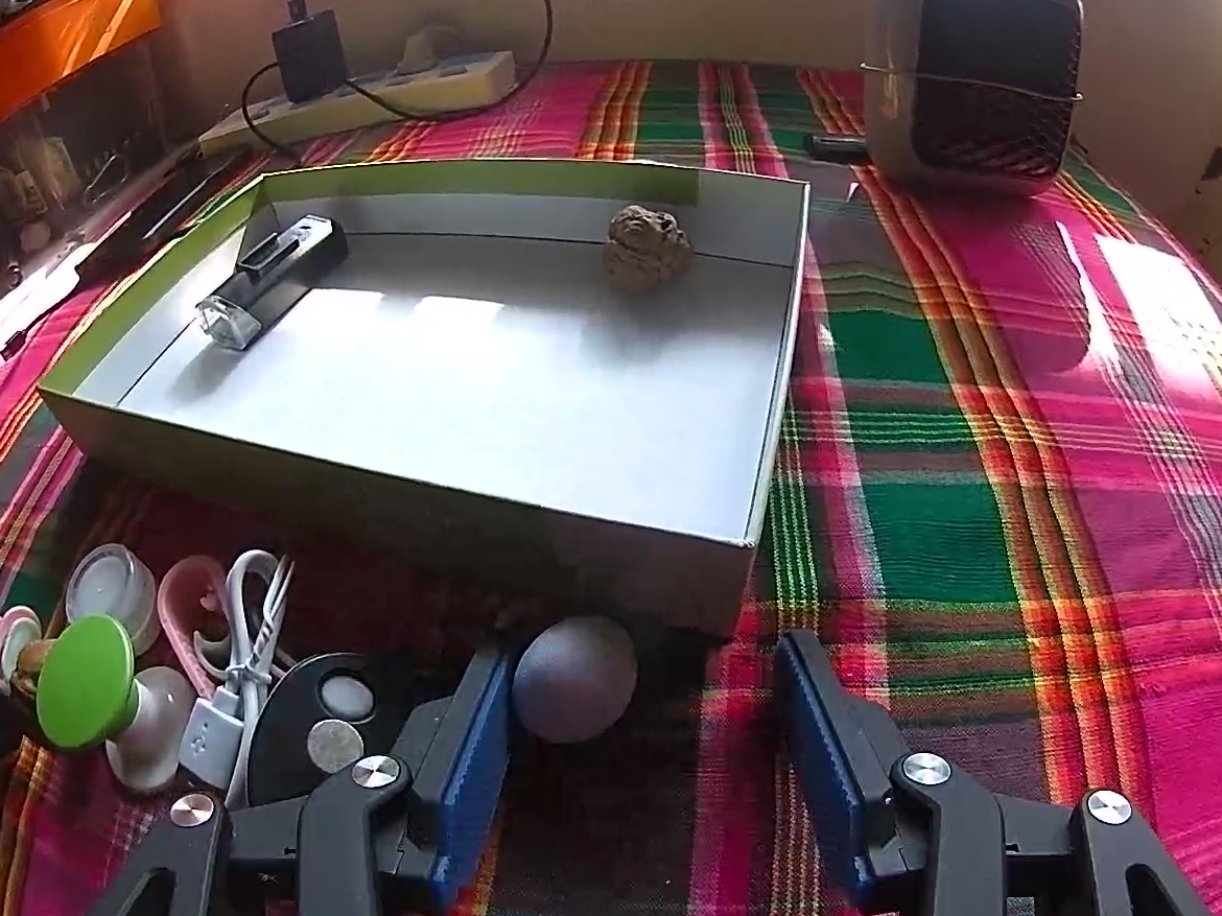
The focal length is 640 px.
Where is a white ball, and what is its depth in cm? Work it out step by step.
Pixel: (574, 678)
Opposite edges: (573, 618), (573, 742)
Apparent size = 742 - 618 = 124 px
Physical size ≈ 2.3 cm
Depth = focal length * physical size / apparent size = 640 * 2.3 / 124 = 11.9 cm
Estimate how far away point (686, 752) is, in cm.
11.8
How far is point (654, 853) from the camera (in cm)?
10.6
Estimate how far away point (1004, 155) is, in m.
0.246
